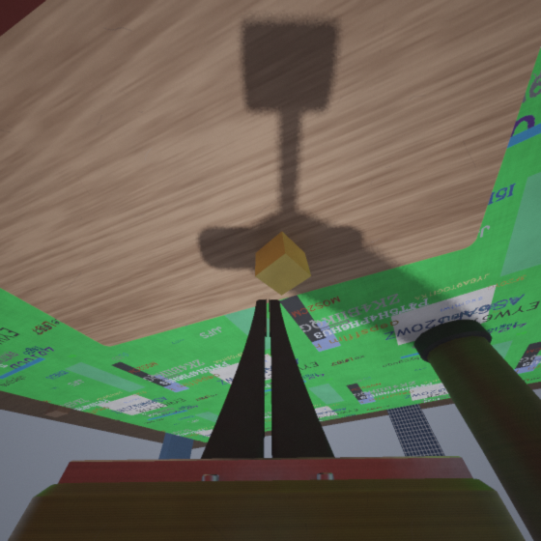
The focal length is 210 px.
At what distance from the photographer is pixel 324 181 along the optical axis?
0.154 m

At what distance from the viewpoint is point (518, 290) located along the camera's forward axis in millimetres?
246

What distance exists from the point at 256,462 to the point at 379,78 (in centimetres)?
19.3

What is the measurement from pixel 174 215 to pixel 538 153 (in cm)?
27.5

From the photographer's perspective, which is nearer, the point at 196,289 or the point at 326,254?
the point at 326,254

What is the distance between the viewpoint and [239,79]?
11.7 centimetres

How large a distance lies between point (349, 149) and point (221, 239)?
0.394 ft

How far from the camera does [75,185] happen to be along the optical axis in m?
0.150

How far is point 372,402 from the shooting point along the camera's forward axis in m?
0.497

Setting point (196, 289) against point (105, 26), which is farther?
point (196, 289)

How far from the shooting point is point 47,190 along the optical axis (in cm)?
15.2

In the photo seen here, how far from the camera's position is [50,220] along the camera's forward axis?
0.548 feet

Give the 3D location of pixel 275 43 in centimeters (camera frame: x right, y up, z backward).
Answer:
(0.3, 11.9, -10.8)

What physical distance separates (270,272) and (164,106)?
4.97 inches

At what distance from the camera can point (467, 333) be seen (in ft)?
0.880

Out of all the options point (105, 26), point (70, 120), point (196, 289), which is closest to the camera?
point (105, 26)

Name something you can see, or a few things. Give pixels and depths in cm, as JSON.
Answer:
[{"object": "block", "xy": [281, 264], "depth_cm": 16.2}]

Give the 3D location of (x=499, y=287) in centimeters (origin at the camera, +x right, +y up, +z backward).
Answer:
(26.9, -2.0, -24.2)
